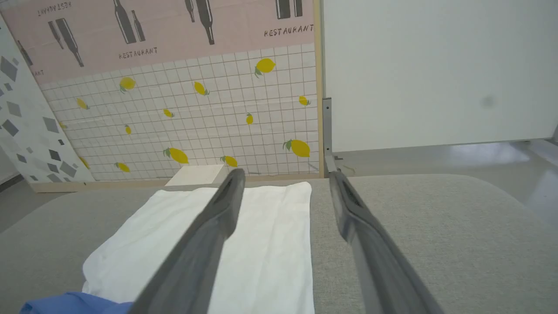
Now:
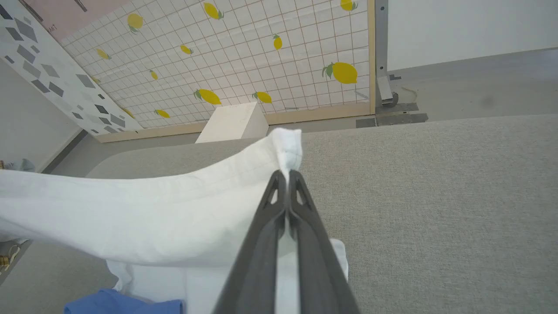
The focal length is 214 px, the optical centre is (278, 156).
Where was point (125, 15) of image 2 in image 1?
[120, 77]
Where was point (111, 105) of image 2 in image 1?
[68, 152]
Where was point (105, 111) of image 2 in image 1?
[58, 158]
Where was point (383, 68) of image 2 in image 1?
[329, 149]
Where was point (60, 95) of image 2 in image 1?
[12, 134]
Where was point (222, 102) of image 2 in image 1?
[190, 162]
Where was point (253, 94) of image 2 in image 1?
[221, 157]
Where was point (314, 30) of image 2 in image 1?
[278, 114]
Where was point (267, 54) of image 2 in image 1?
[239, 126]
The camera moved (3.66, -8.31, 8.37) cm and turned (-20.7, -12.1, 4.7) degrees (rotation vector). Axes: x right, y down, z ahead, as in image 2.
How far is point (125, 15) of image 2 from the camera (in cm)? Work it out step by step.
Match in image 1: (120, 77)
Lens distortion: too large to triangulate
Estimated depth ≈ 74.2 cm
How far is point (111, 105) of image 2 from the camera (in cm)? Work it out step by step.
Match in image 1: (68, 152)
Lens distortion: too large to triangulate
Estimated depth ≈ 115.2 cm
